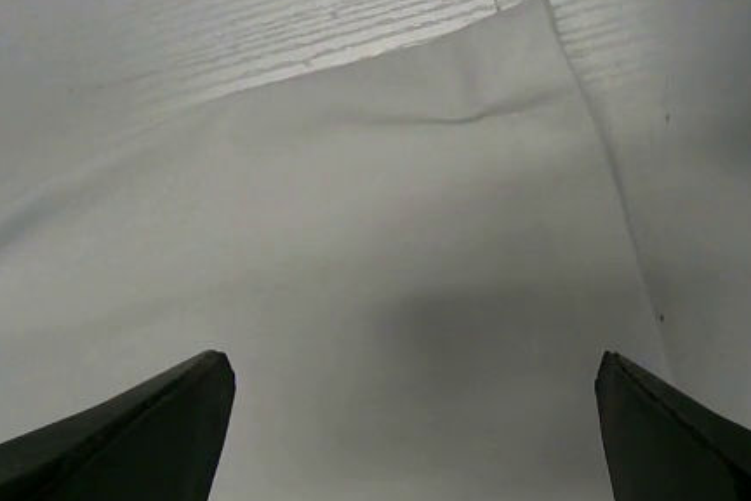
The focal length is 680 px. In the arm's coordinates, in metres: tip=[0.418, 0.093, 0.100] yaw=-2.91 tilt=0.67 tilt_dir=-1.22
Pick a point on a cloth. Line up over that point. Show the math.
Cloth: at (393, 230)
Going straight down, the gripper lands at: (448, 288)
Gap right in the image ~ -0.019 m
Gap up in the image ~ 0.019 m
Image right, in the arm's axes = (cos(yaw), sin(yaw)) = (cos(-2.91), sin(-2.91)) = (-0.973, -0.230)
Image up, in the arm's axes = (-sin(yaw), cos(yaw)) = (0.230, -0.973)
Move = gap right * image right + gap up * image up = -0.019 * (-0.973, -0.230) + 0.019 * (0.230, -0.973) = (0.023, -0.014) m
Target = tip + move = (0.418, 0.093) + (0.023, -0.014) = (0.441, 0.079) m
Distance to move = sqrt(0.023**2 + (-0.014)**2) = 0.027 m
Lined up before the move (within 0.02 m)? 0.027 >= 0.02, so no
